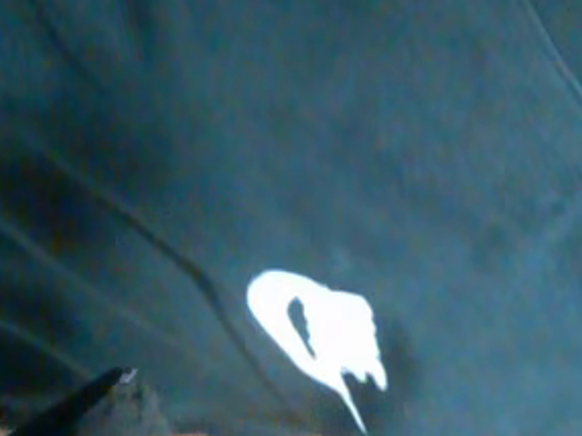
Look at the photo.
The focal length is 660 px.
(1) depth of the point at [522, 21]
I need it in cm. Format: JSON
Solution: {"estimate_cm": 14.1}
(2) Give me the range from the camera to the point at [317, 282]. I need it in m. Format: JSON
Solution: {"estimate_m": 0.153}
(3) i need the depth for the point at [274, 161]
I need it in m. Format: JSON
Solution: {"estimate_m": 0.147}
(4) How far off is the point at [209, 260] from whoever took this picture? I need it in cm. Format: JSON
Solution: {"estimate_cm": 15.7}
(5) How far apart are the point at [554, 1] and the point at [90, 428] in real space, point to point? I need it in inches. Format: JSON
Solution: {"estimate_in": 5.0}
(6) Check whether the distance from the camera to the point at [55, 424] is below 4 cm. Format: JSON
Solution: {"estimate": false}
